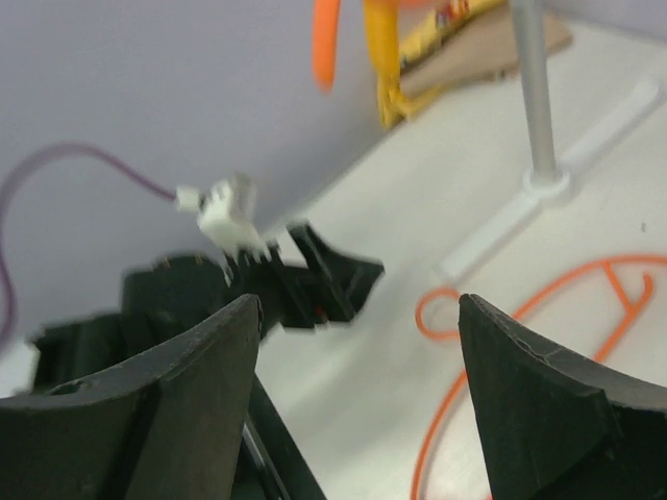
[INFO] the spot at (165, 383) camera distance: 3.1 inches.
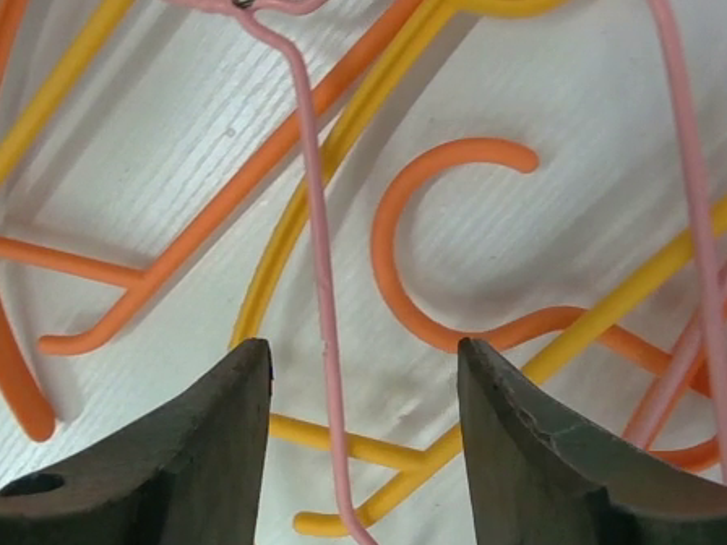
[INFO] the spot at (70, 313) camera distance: 9.3 inches.
